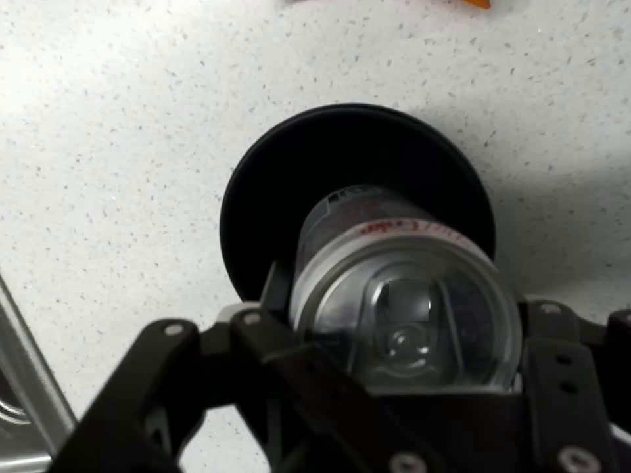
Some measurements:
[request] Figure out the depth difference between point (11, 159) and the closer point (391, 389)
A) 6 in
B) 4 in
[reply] A
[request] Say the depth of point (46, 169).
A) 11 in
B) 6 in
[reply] A
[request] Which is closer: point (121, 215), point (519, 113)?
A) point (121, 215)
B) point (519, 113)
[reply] B
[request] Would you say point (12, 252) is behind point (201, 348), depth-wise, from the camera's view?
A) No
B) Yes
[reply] B
